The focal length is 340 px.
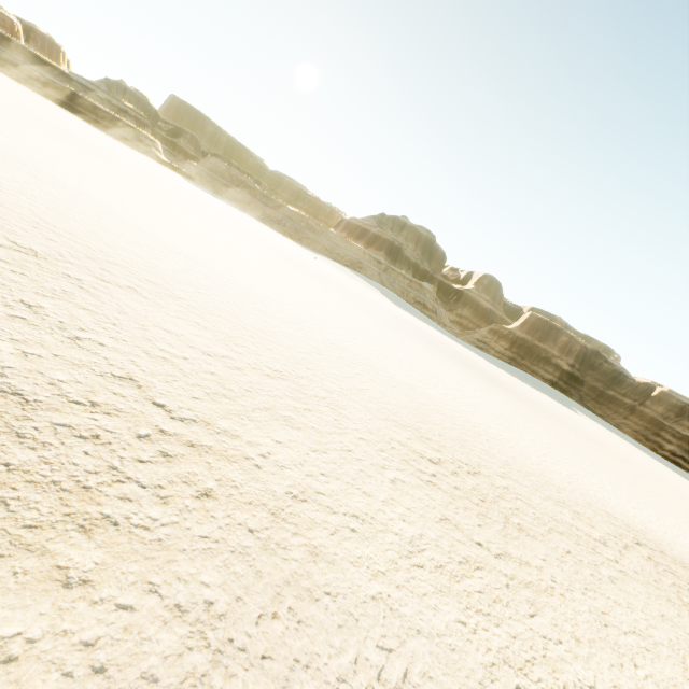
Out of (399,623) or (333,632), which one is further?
(399,623)

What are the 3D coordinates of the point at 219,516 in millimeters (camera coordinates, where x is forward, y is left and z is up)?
(2396, 872, -1194)

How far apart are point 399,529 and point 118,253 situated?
6.68 meters

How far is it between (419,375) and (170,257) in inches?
321

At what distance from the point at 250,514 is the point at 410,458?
302cm

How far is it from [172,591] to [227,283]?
7.96 metres

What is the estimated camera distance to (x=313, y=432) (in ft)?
13.8

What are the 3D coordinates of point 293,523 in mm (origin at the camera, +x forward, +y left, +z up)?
(2695, 400, -1402)

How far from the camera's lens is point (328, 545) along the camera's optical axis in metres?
2.69

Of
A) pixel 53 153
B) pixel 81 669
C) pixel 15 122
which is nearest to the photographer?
pixel 81 669

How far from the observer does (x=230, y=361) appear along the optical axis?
4781mm

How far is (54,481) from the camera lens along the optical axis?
2.01 m

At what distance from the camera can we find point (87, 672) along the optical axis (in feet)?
4.58

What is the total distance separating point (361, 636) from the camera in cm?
215

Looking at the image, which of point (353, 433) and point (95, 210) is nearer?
point (353, 433)

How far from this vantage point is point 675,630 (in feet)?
14.9

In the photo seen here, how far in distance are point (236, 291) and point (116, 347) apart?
526 centimetres

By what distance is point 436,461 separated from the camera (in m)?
5.46

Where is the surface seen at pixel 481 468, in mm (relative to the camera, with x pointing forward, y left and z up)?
(6293, -2507, -2271)

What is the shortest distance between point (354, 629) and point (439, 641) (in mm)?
724

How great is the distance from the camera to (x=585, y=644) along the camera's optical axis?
10.7 ft

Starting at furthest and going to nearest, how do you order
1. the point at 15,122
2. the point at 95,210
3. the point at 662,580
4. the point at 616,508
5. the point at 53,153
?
the point at 15,122, the point at 53,153, the point at 616,508, the point at 95,210, the point at 662,580

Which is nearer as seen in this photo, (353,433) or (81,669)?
(81,669)
